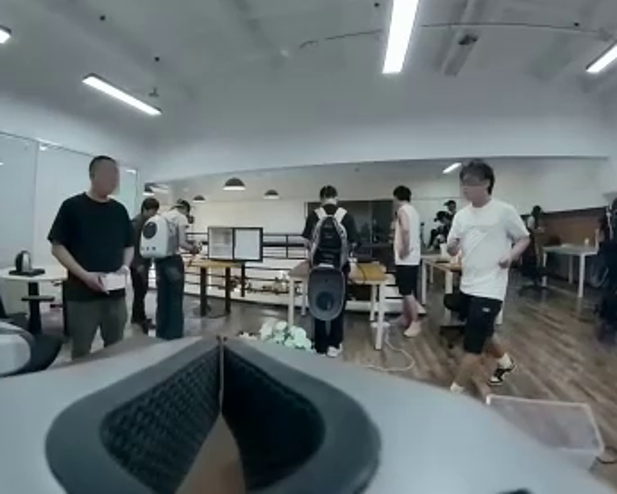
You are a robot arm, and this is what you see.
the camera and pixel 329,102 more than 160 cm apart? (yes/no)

Yes

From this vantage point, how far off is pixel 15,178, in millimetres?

The camera is 1933 mm from pixel 15,178.

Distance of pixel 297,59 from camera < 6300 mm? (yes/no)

Yes

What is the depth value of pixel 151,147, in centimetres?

Somewhere near 430.5 cm.

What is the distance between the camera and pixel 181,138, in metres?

Looks like 4.195 m.

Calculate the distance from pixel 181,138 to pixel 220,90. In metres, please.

Estimated: 1.128 m.

